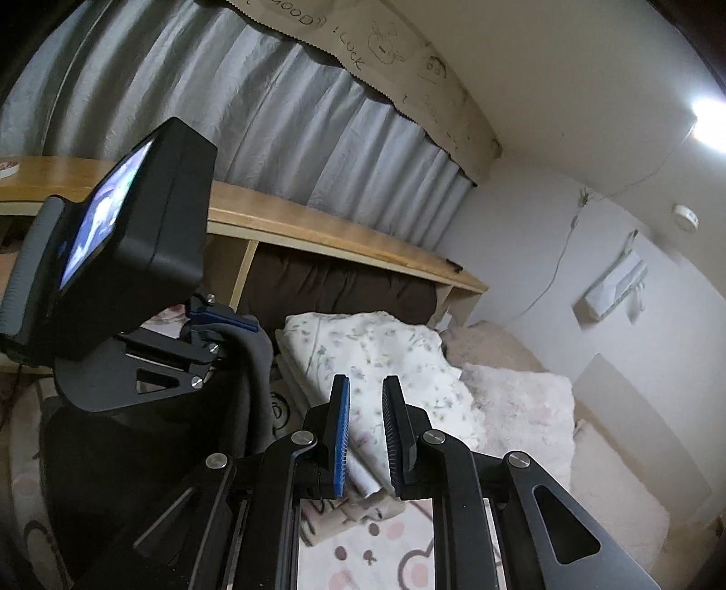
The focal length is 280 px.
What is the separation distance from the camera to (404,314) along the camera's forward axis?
812 mm

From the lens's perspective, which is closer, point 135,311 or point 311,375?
point 135,311

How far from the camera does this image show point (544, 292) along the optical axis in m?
0.97

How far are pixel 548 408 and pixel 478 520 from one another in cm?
69.4

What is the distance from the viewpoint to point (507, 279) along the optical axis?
1.08 meters

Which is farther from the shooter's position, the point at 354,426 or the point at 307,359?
the point at 307,359

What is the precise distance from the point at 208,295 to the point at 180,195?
11.3 cm

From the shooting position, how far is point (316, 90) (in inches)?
20.68

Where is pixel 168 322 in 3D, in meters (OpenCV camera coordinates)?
(-0.375, 0.020, 0.439)

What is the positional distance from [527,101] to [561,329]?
0.85 m

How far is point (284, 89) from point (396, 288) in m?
0.59

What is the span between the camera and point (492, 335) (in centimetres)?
86.0

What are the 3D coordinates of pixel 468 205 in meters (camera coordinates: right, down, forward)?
(0.485, -0.502, 1.191)

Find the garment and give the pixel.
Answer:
[136, 436]

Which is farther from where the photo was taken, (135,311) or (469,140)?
(469,140)

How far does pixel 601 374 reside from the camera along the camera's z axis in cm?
78.5

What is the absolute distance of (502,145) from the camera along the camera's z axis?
1025mm

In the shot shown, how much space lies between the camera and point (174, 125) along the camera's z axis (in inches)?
2.86
